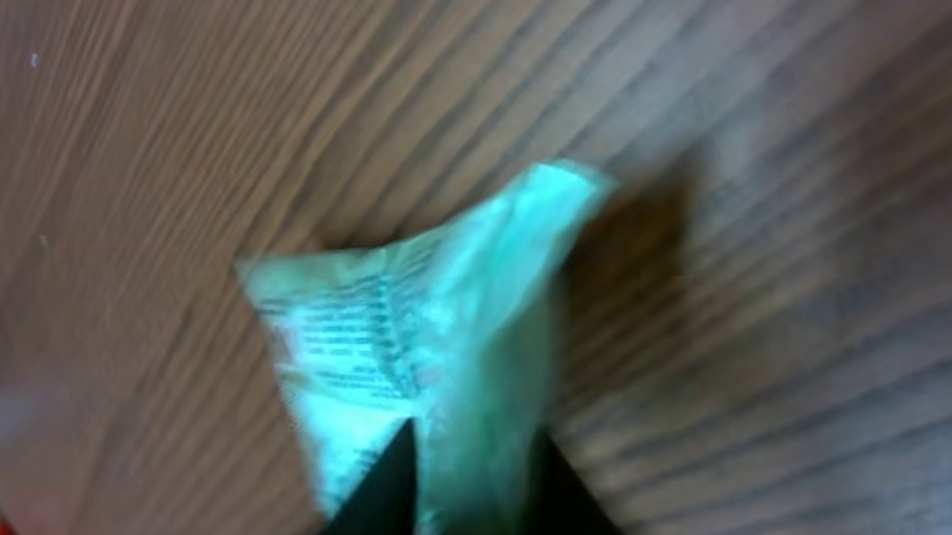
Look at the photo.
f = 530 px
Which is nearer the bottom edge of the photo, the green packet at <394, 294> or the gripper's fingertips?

the gripper's fingertips

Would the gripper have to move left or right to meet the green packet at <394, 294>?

left

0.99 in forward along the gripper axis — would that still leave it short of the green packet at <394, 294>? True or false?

true

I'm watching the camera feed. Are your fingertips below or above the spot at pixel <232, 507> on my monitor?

above

